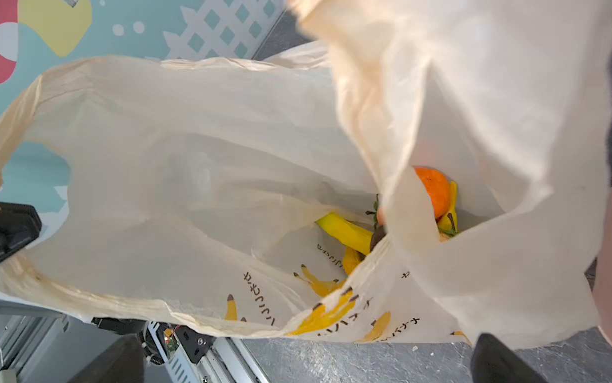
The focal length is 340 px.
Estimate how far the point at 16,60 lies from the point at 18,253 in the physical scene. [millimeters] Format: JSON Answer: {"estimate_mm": 517}
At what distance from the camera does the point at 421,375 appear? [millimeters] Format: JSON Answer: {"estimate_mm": 390}
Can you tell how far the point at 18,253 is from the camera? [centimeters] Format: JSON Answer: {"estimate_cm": 19.9}
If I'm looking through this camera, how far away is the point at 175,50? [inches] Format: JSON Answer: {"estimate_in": 27.5}
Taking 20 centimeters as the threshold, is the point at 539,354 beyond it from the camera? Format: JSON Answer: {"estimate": true}
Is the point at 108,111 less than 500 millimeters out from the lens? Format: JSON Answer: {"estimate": true}
